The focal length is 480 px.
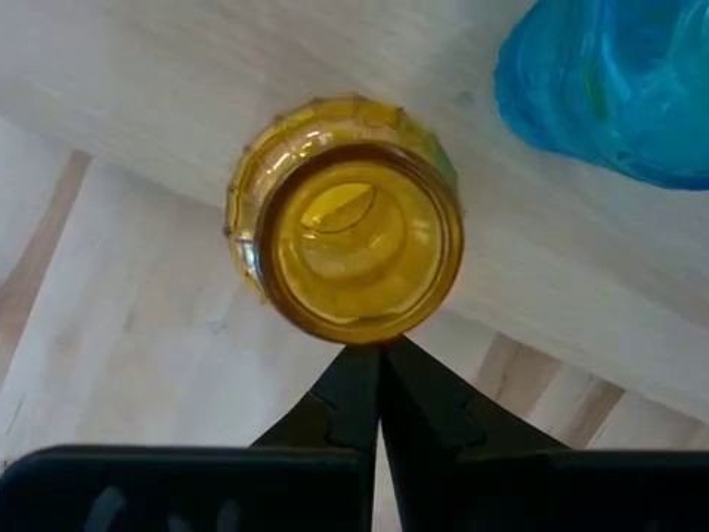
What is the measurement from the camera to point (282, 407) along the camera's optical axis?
26.0cm

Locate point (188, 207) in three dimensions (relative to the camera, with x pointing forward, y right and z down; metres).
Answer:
(0.227, -0.080, -0.028)

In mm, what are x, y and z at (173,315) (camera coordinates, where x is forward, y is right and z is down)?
(240, -92, 25)

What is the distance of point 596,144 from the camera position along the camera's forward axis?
0.124 m

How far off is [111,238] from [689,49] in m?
0.228

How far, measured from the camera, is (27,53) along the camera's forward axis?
165 mm

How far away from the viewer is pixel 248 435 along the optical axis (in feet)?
0.860

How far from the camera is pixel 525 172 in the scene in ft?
0.637

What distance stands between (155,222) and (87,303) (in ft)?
0.182

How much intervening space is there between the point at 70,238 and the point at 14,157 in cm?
4.3

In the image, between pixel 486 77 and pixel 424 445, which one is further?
pixel 486 77

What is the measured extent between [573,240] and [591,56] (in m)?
0.108

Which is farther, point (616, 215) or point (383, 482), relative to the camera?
point (383, 482)

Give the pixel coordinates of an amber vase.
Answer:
(349,238)

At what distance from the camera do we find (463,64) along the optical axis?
181 millimetres

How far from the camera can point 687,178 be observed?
0.119 metres

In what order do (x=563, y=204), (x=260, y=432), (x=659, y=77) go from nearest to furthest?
(x=659, y=77) < (x=563, y=204) < (x=260, y=432)

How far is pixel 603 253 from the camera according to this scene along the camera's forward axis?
8.15 inches
